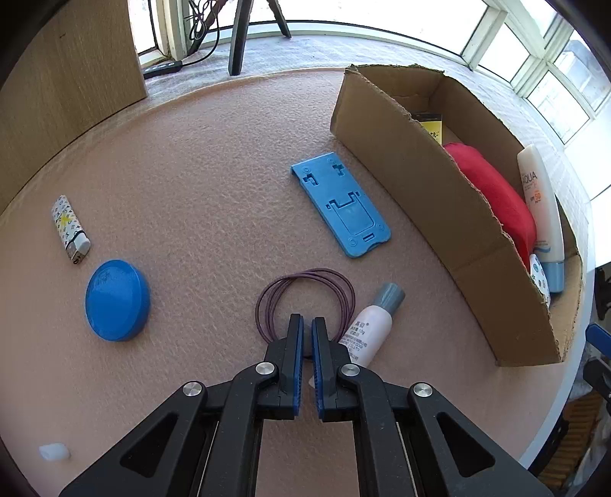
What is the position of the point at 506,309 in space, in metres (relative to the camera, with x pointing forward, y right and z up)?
(0.108, 0.129, -0.031)

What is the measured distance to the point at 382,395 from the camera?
0.208ft

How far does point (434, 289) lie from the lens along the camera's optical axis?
14.5cm

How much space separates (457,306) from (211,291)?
164mm

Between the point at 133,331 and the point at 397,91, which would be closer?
the point at 133,331

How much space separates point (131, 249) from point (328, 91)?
0.239m

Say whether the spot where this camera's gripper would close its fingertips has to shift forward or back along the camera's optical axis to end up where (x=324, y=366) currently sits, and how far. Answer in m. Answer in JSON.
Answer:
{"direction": "back", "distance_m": 0.051}

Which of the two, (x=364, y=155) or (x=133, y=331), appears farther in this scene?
(x=364, y=155)

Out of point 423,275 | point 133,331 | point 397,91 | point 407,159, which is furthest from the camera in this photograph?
point 397,91

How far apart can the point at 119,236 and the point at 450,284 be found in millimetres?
240

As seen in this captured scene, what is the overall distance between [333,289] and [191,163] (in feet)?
0.456

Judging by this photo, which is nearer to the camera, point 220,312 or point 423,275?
point 220,312

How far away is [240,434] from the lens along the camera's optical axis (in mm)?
49

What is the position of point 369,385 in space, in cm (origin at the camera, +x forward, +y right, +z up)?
(6.8, 2.1, -4.1)

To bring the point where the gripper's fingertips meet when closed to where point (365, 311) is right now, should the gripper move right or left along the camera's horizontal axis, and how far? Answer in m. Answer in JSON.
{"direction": "right", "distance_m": 0.031}

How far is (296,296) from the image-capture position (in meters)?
0.131

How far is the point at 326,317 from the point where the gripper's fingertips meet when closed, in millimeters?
12

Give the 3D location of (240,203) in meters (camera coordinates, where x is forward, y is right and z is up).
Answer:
(0.146, -0.043, 0.038)

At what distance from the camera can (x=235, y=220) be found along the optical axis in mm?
142

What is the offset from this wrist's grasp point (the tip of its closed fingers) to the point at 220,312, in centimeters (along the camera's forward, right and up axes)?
(-0.8, -4.7, 0.6)

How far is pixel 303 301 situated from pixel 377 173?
0.352 ft

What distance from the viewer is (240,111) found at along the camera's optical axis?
17.8 centimetres

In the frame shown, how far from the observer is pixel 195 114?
0.568 ft

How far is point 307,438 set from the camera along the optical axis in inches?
4.12

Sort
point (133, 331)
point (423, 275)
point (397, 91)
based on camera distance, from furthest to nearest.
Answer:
point (397, 91) → point (423, 275) → point (133, 331)

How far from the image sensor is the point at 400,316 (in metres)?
0.135

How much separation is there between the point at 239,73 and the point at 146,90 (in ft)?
0.389
